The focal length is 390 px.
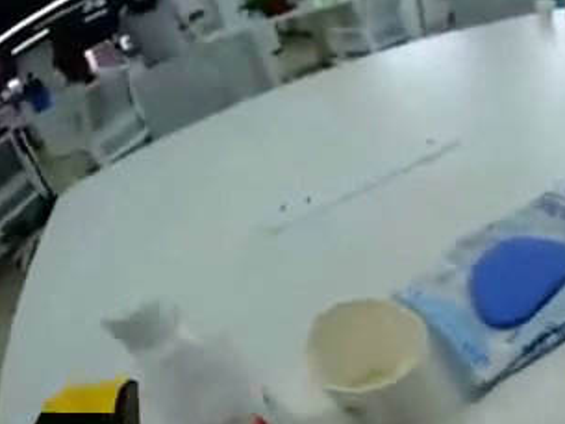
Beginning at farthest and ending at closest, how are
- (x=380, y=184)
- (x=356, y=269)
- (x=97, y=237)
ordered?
(x=97, y=237) > (x=380, y=184) > (x=356, y=269)

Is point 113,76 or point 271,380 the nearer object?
point 271,380

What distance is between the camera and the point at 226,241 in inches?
19.45

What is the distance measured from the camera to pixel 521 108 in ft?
1.775

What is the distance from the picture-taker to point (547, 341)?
231 mm

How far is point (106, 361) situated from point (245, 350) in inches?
6.84

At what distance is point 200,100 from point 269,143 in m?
0.708

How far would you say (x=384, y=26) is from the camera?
2.659 metres

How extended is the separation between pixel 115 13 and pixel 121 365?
313.3 centimetres

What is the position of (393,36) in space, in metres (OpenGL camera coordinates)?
(0.810, 1.354, -2.706)

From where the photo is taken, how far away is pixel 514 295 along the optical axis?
270mm

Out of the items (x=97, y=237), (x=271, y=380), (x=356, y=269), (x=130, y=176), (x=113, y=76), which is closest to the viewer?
(x=271, y=380)

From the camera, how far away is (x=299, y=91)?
36.85 inches

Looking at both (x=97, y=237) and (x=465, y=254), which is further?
(x=97, y=237)

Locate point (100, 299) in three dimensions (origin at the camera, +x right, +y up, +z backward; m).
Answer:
(-0.249, -0.114, -0.484)

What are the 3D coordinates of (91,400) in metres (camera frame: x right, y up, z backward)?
(-0.056, -0.052, -0.092)

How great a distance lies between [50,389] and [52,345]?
7.8cm

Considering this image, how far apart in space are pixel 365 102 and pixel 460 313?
0.546 m

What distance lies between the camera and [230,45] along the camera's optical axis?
1234 mm

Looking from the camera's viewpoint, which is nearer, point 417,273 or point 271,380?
point 271,380

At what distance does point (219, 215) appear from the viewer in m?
0.554

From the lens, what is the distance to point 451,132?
0.542 meters

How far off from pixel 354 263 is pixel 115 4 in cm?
320.5
